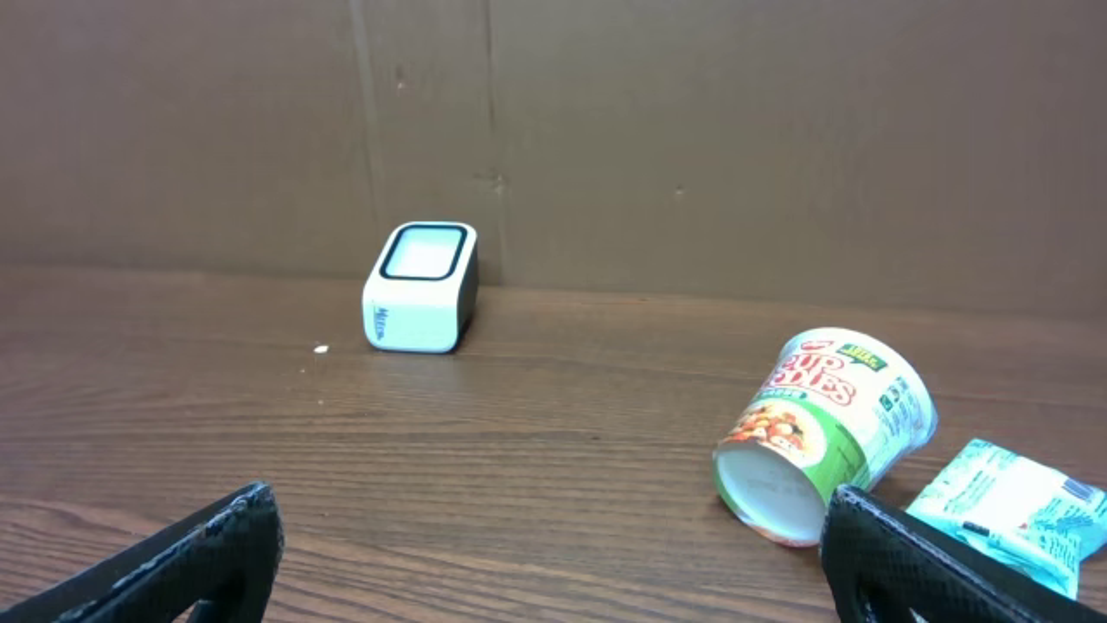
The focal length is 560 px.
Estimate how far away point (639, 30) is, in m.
0.524
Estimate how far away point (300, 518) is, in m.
0.338
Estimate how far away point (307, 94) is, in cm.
60.9
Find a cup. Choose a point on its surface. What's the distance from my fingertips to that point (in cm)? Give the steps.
Where the fingertips would meet: at (547, 515), depth ≈ 9.5 cm
Cup: at (839, 414), depth ≈ 29.9 cm
Forward = object depth − fingertip depth = 29.9 − 9.5 = 20.4 cm
Right of the fingertips ≈ 15.6 cm
Down from the fingertips ≈ 2.2 cm
Distance = √(forward² + right² + down²) = √(20.4² + 15.6² + 2.2²) = 25.8 cm
